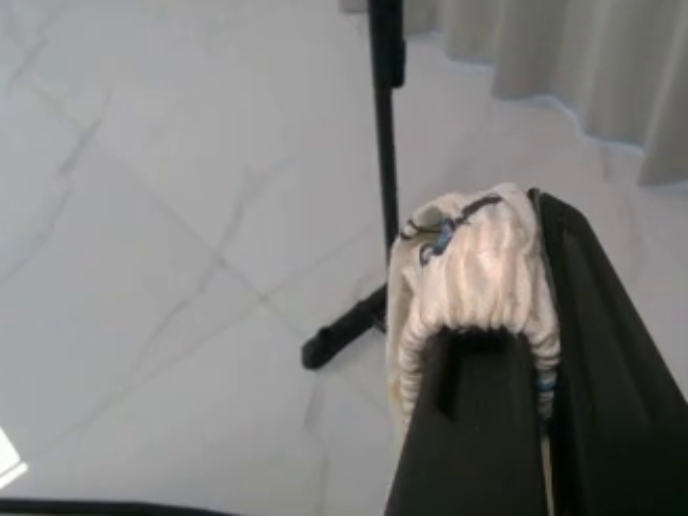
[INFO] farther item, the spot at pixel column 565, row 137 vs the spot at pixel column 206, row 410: spot at pixel column 565, row 137
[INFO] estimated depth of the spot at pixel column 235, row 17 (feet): 6.1
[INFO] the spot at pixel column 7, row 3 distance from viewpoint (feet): 6.4
